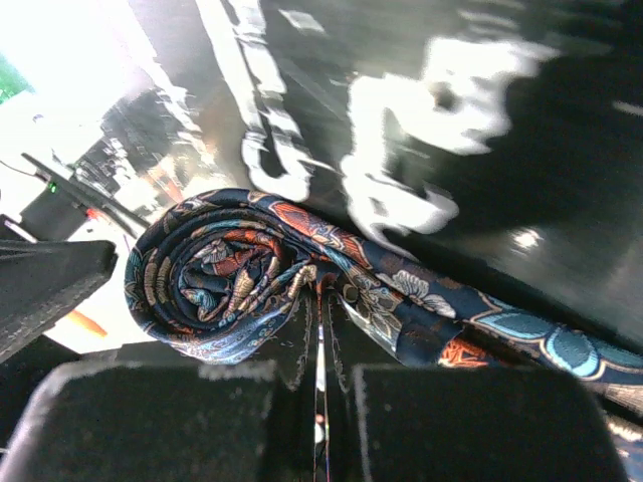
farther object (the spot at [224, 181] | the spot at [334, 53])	the spot at [224, 181]
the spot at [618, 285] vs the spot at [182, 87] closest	the spot at [618, 285]
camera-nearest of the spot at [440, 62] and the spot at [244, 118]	the spot at [440, 62]
